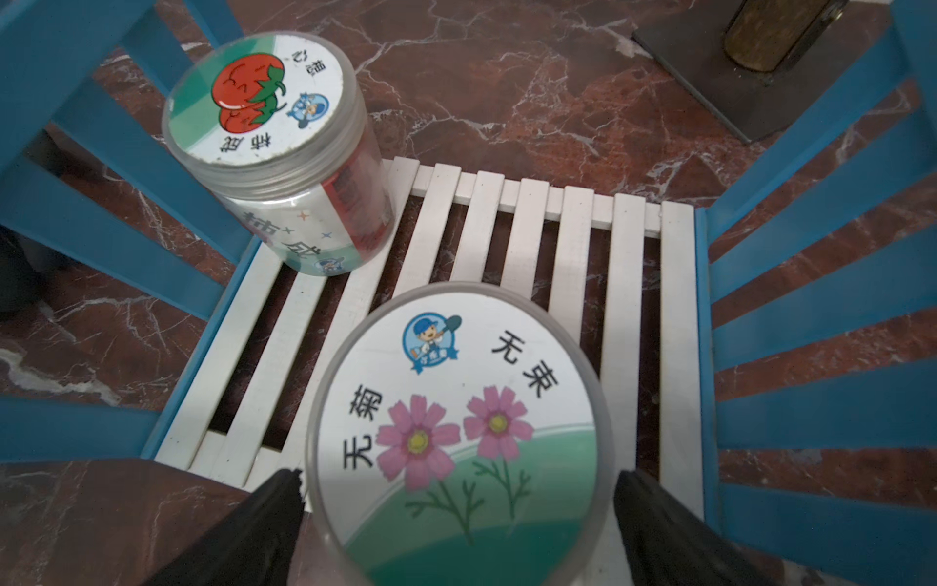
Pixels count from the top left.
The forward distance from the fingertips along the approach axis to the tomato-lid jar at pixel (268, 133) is 8 centimetres.
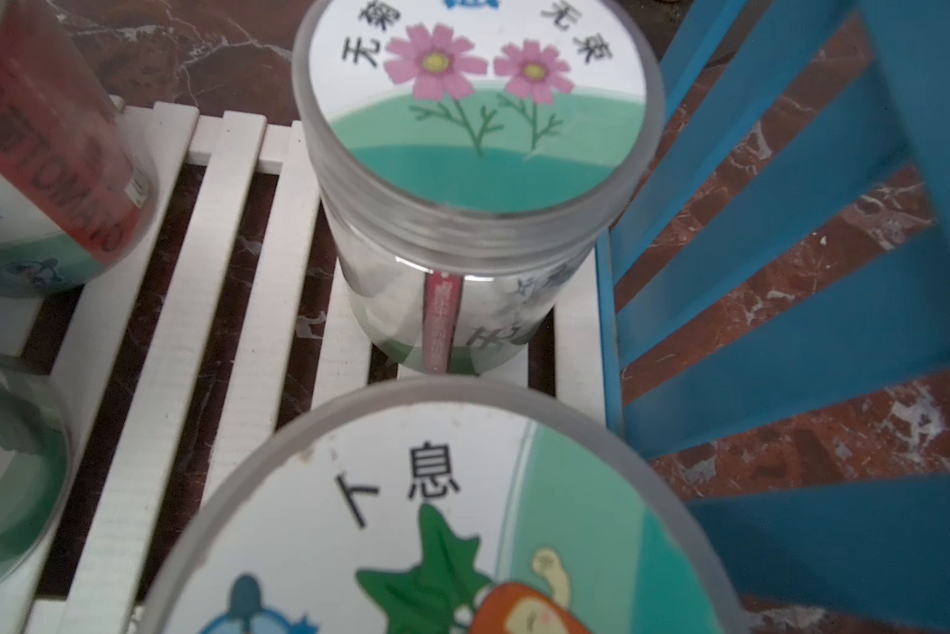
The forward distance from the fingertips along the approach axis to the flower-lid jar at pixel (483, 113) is 4 centimetres.
